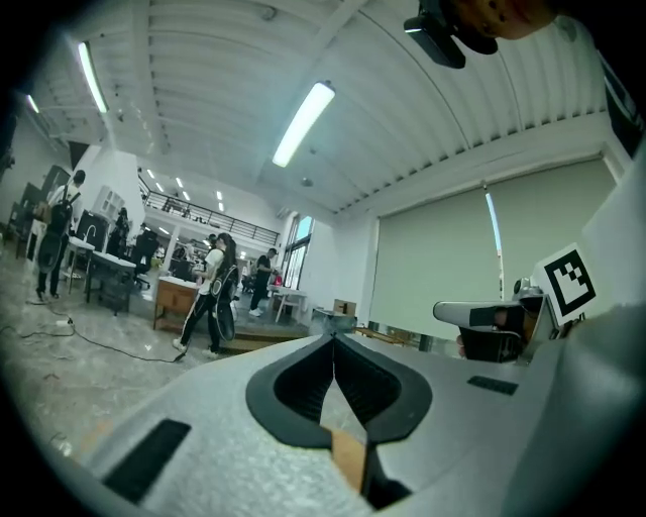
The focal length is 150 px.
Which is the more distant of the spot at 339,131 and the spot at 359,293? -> spot at 359,293
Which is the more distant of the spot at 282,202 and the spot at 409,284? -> spot at 282,202
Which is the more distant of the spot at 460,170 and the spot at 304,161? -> spot at 304,161
